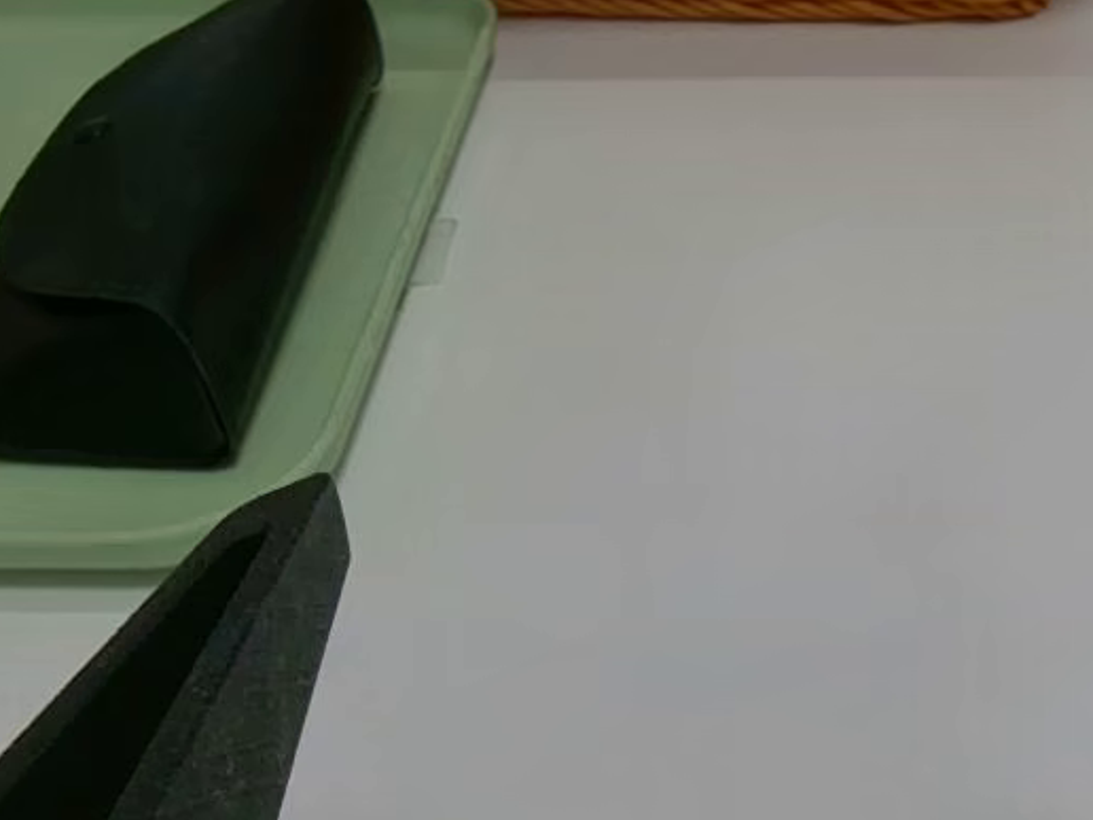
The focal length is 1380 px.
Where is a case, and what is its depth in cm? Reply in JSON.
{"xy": [164, 227], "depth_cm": 28.2}
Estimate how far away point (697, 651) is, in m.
0.244
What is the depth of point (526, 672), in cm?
24.1
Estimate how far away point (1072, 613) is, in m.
0.249
